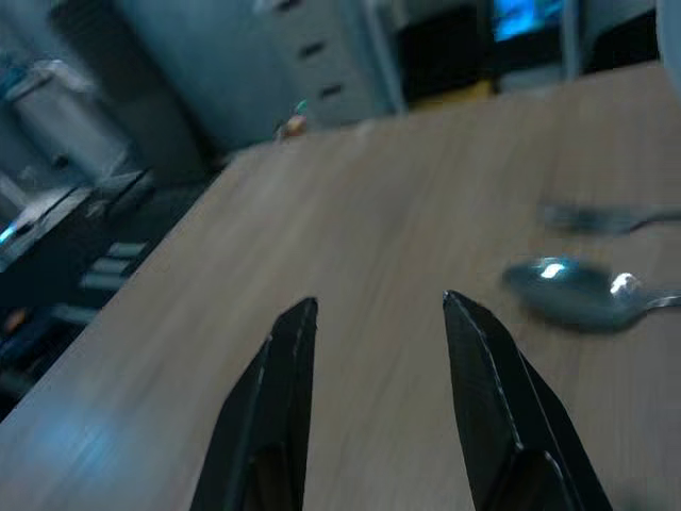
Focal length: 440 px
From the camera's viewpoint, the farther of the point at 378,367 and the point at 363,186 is the point at 363,186.
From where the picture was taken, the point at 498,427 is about 3 inches away.
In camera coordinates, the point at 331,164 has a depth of 20 inches.
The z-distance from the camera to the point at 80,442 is 13 inches.
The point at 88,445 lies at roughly 13 inches from the camera.
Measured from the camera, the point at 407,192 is 16 inches away.
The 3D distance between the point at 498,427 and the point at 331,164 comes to 18 inches.
